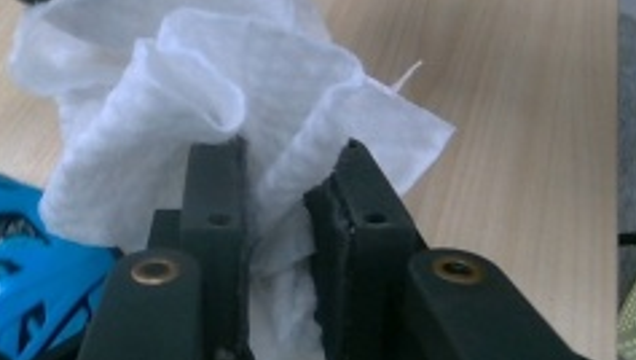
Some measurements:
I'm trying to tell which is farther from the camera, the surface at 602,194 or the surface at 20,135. The more distant is the surface at 602,194.
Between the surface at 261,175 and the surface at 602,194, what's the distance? approx 151mm
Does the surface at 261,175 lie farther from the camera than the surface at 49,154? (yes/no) no
